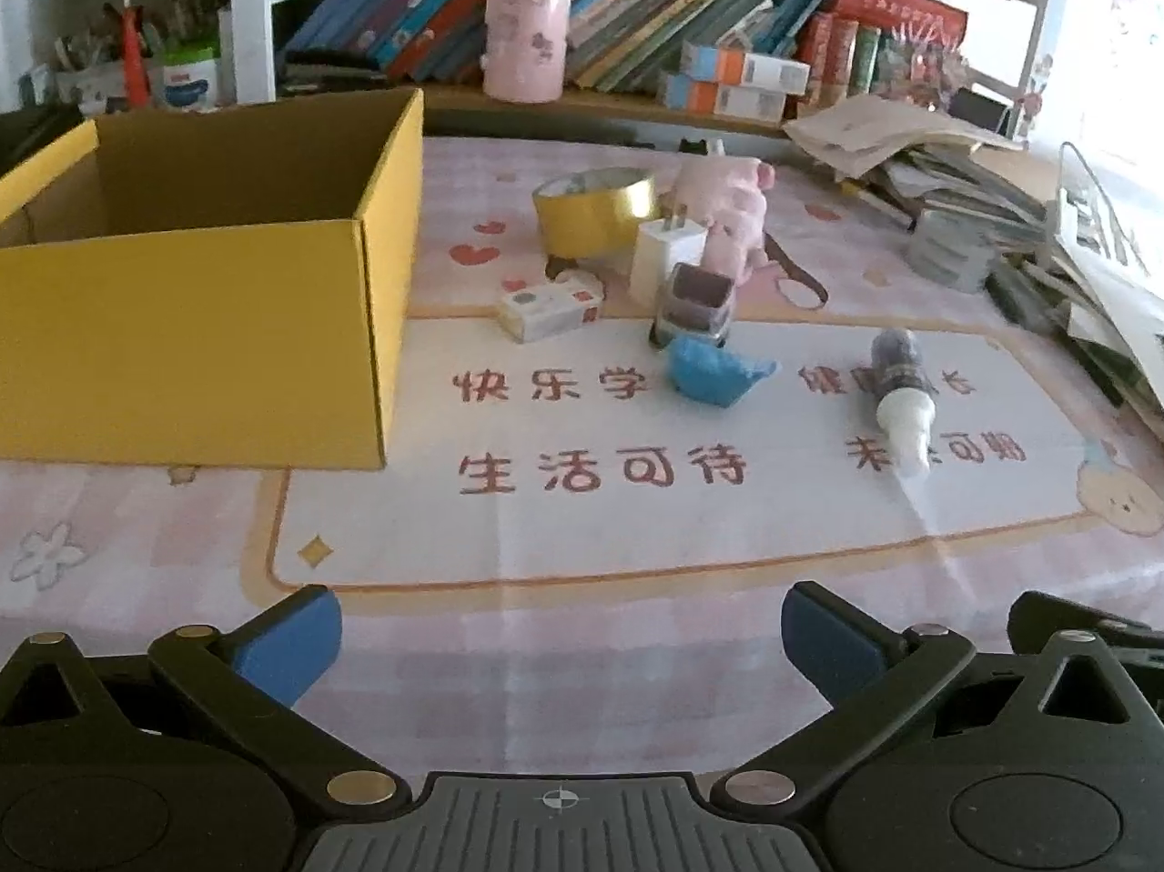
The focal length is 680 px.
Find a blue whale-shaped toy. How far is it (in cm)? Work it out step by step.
Location: (715, 374)
Edges: (666, 357), (753, 388)
Span in the image = sqrt((753 - 666)^2 + (388 - 357)^2) = 92 px
Physical span: about 4.7 cm
Distance = focal length * physical span / span in the image = 680 * 4.7 / 92 = 34.7 cm
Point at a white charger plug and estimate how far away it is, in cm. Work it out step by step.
Location: (666, 257)
Edges: (651, 310), (676, 218)
Span in the image = sqrt((676 - 651)^2 + (310 - 218)^2) = 95 px
Physical span: about 5.9 cm
Distance = focal length * physical span / span in the image = 680 * 5.9 / 95 = 42.2 cm
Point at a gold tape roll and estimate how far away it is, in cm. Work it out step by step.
Location: (596, 211)
Edges: (538, 228), (656, 204)
Span in the image = sqrt((656 - 538)^2 + (228 - 204)^2) = 120 px
Physical span: about 8.0 cm
Distance = focal length * physical span / span in the image = 680 * 8.0 / 120 = 45.3 cm
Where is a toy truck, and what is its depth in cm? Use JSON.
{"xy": [694, 302], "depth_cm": 35.9}
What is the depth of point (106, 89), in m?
0.668
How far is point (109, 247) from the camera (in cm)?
20.3
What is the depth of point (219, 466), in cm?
27.9
